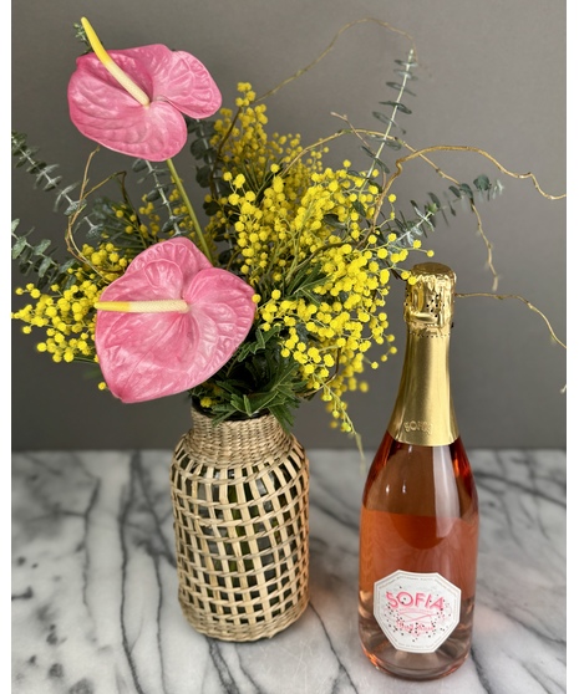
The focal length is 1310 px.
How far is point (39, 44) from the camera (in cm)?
115.4
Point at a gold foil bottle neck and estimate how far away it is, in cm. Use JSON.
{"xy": [426, 361], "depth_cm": 97.0}
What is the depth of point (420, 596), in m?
0.99
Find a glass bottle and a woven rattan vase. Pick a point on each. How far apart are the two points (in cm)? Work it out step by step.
Glass bottle: at (418, 505), depth ≈ 101.3 cm
Woven rattan vase: at (240, 527), depth ≈ 102.0 cm
Gap across the image ≈ 13.9 cm
Depth gap = 102.0 - 101.3 = 0.7 cm
Straight-line distance = √(gap across the image² + depth gap²) = √(13.9² + 0.7²) = 13.9 cm
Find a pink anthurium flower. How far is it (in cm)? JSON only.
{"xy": [169, 322], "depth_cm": 91.1}
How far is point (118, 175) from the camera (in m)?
1.17
